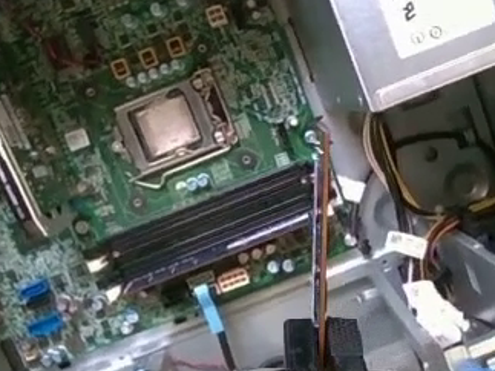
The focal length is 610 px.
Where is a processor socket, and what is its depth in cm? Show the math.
Position in the image: (177, 126)
Edge pixels: (128, 151), (226, 108)
Size in pixels = sqrt((226 - 128)^2 + (151 - 108)^2) = 107 px
Physical size ≈ 6.7 cm
Distance = focal length * physical size / size in pixels = 610 * 6.7 / 107 = 38.2 cm
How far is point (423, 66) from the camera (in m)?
0.242
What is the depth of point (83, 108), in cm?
38.0
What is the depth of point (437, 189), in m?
0.404
